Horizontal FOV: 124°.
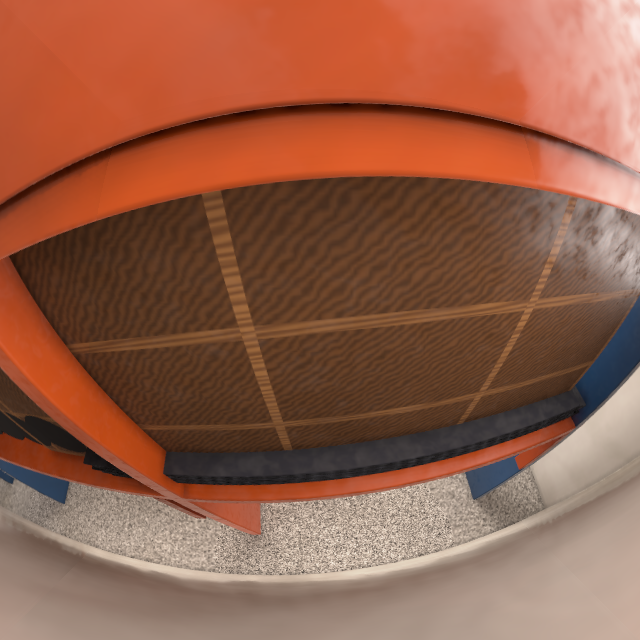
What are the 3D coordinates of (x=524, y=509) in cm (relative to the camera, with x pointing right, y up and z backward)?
(164.1, -152.0, -161.3)

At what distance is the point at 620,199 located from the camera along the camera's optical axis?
20.7 centimetres

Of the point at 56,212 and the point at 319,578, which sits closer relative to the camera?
the point at 56,212

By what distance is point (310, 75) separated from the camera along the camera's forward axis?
0.134 metres

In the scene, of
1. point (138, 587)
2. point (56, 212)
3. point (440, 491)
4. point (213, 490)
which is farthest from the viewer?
point (440, 491)

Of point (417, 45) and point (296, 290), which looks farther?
point (296, 290)

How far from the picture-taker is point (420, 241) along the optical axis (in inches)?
15.02

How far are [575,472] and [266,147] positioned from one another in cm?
249.0

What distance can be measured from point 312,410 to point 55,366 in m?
0.575

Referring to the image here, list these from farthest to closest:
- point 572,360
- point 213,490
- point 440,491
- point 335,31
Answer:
point 440,491 → point 213,490 → point 572,360 → point 335,31

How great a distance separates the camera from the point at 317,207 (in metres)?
0.338

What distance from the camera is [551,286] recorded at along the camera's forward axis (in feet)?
1.516

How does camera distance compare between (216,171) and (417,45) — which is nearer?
(417,45)

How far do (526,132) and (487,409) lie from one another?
0.848m

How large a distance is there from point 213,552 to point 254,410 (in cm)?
187.3

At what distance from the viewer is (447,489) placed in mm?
1874

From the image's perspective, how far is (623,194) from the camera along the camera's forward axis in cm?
20.1

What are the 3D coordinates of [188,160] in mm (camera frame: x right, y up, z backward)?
(-96, 116, -178)

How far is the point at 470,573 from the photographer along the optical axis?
0.387 m

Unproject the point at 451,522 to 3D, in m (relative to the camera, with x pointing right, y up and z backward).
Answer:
(0.976, -1.503, -1.675)

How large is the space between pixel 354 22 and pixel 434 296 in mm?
406

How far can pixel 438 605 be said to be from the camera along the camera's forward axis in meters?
0.236

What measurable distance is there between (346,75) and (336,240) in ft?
0.790
